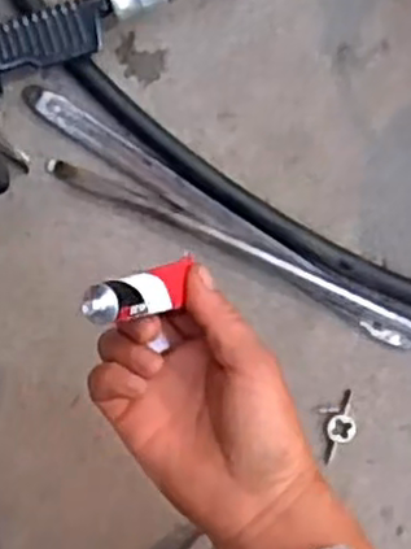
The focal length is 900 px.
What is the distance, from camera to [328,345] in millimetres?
598

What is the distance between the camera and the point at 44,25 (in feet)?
1.77

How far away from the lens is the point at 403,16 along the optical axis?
583 mm

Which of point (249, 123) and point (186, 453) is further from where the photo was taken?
point (249, 123)

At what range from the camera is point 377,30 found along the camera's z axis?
0.58 m

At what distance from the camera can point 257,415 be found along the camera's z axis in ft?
1.37

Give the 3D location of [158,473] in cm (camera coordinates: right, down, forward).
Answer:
(-2.3, 9.5, 42.9)

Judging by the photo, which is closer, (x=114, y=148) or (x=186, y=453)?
(x=186, y=453)

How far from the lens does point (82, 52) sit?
21.36 inches

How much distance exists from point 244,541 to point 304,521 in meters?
0.03

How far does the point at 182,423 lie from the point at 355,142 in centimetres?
24.0

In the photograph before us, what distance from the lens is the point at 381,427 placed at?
1.976 feet

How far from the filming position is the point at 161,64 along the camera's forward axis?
0.57 metres

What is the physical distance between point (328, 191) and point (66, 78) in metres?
0.18

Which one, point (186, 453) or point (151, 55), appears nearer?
point (186, 453)

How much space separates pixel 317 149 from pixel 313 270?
3.05 inches

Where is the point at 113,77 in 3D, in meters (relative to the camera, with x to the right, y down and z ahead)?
(-0.059, -0.125, 0.574)

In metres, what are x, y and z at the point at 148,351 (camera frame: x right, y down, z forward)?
(-0.027, 0.036, 0.424)

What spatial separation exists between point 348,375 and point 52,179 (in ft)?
0.76

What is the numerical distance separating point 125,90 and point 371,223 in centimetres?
18.0

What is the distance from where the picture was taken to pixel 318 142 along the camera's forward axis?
0.58 meters
